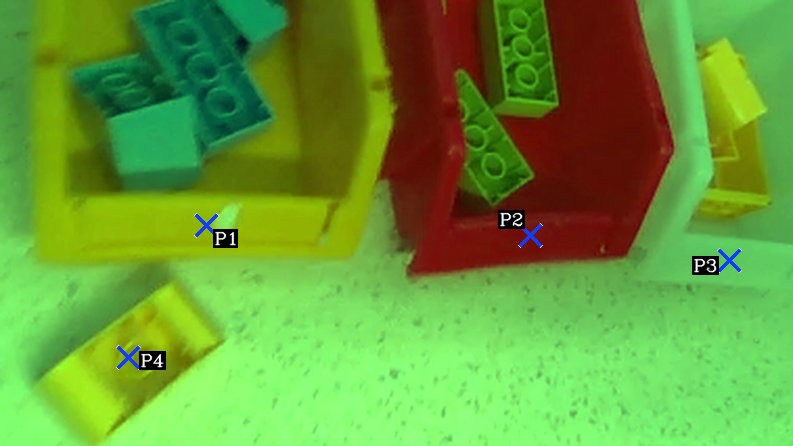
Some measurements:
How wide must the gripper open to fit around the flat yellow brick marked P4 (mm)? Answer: 30 millimetres
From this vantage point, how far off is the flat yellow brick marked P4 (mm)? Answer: 294 millimetres
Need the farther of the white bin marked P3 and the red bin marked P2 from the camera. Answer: the white bin
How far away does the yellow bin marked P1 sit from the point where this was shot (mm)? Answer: 303 millimetres
